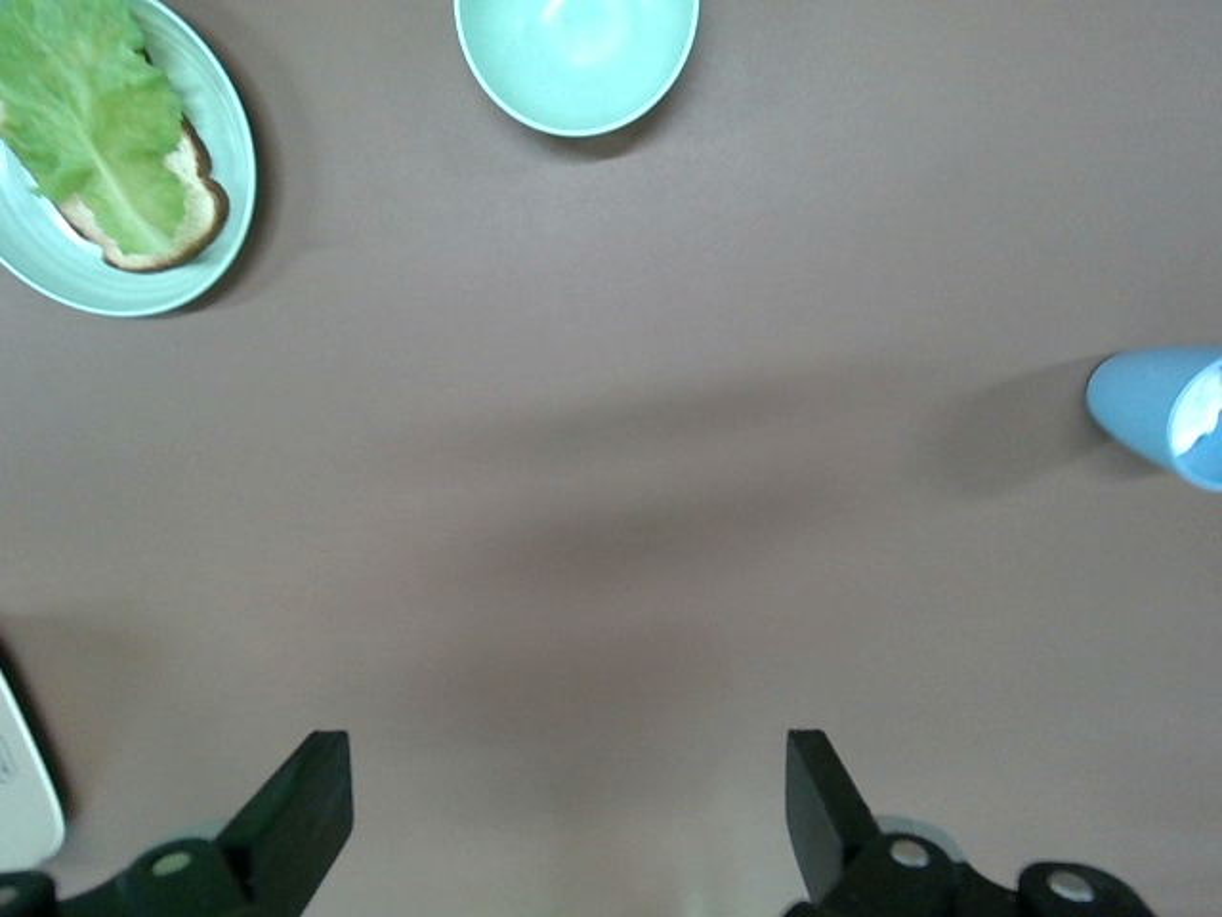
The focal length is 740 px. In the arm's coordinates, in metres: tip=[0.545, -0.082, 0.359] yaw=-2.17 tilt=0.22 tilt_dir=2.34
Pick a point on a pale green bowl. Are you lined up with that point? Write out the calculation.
Pale green bowl: pixel (571, 58)
Spot straight below the gripper: (624, 399)
Error right in the picture ≈ -0.029 m
Error up in the picture ≈ 0.214 m
Picture right, in the arm's axes = (cos(yaw), sin(yaw)) = (cos(-2.17), sin(-2.17)) = (-0.564, -0.826)
Picture up, in the arm's axes = (-sin(yaw), cos(yaw)) = (0.826, -0.564)
Move = error right × picture right + error up × picture up = -0.029 × (-0.564, -0.826) + 0.214 × (0.826, -0.564) = (0.193, -0.097) m
Goal = tip + move = (0.545, -0.082) + (0.193, -0.097) = (0.738, -0.179) m
Distance to move = √(0.193² + (-0.097)²) = 0.216 m
Lined up (within 0.02 m)? 0.216 ≥ 0.02, so no
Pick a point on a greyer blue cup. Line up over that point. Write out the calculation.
Greyer blue cup: pixel (1167, 405)
Spot straight below the gripper: (624, 399)
Error right in the picture ≈ 0.306 m
Error up in the picture ≈ 0.013 m
Picture right, in the arm's axes = (cos(yaw), sin(yaw)) = (cos(-2.17), sin(-2.17)) = (-0.564, -0.826)
Picture up, in the arm's axes = (-sin(yaw), cos(yaw)) = (0.826, -0.564)
Move = error right × picture right + error up × picture up = 0.306 × (-0.564, -0.826) + 0.013 × (0.826, -0.564) = (-0.162, -0.260) m
Goal = tip + move = (0.545, -0.082) + (-0.162, -0.260) = (0.383, -0.342) m
Distance to move = √((-0.162)² + (-0.260)²) = 0.306 m
Lined up before moving (within 0.02 m)? 0.306 ≥ 0.02, so no
